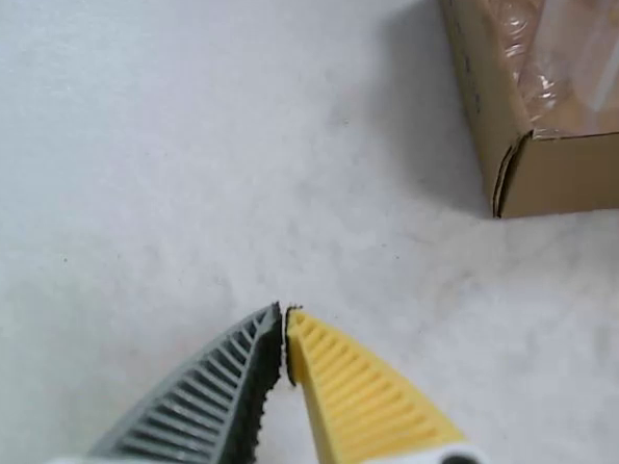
the point at (393,79) depth value = 249 millimeters
camera range to the point at (380,202) = 215 millimeters
the point at (302,282) depth estimate = 203 millimeters
the point at (1,117) z-depth = 296 millimeters
camera depth of the point at (408,210) = 210 millimeters
greater camera distance (the point at (9,126), the point at (445,343)) = the point at (9,126)
